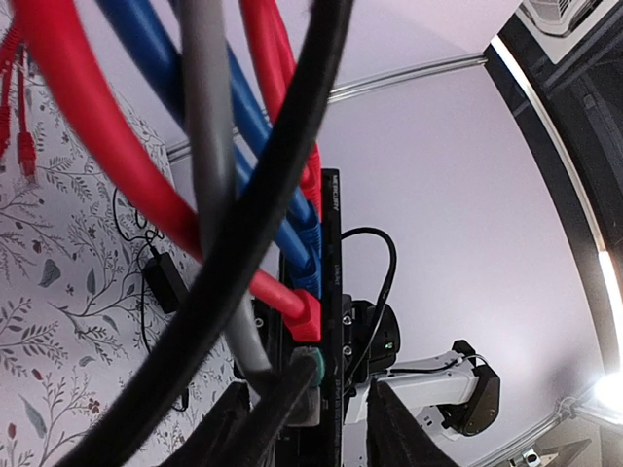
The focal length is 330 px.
- hand lateral shift for the small black adapter at pixel [161, 274]: Left 7.7 in
- end effector to the red plug at pixel [306, 328] axial: 0.4 in
- claw alignment to the red plug at pixel [306, 328]: Left 0.0 in and up 0.8 in
